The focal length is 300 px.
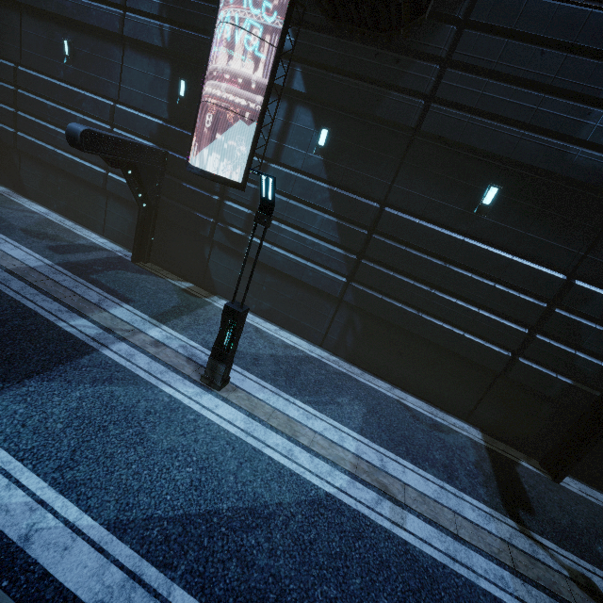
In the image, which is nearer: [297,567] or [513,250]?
[297,567]

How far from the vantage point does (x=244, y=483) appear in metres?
6.13

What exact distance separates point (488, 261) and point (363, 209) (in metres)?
4.31

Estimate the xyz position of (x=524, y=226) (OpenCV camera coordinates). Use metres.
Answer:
(6.76, -2.27, 9.15)

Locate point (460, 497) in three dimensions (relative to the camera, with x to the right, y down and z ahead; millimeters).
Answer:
(4099, 5073, 7785)

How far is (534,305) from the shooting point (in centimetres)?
938

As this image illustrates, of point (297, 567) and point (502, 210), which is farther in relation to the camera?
point (502, 210)

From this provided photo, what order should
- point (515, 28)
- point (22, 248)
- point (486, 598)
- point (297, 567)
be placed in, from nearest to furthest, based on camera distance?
point (297, 567)
point (486, 598)
point (515, 28)
point (22, 248)

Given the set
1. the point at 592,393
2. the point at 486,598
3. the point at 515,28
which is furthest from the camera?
the point at 592,393

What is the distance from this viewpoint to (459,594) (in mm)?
5645

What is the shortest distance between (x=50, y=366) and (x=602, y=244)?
1491 cm

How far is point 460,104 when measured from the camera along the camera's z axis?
8789mm

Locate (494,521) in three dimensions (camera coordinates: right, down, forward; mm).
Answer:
(4780, 5458, 7480)

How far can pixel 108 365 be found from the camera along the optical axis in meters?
7.69

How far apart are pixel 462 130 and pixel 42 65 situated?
18.0 meters

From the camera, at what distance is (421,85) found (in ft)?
29.4

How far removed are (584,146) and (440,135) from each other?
3733 mm

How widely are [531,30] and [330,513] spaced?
42.0 ft

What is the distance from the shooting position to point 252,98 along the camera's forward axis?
10.9 m

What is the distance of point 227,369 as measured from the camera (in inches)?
319

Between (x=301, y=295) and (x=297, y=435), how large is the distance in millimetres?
5752

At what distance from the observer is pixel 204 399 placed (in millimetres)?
7785

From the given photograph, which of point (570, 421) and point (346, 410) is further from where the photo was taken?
point (570, 421)
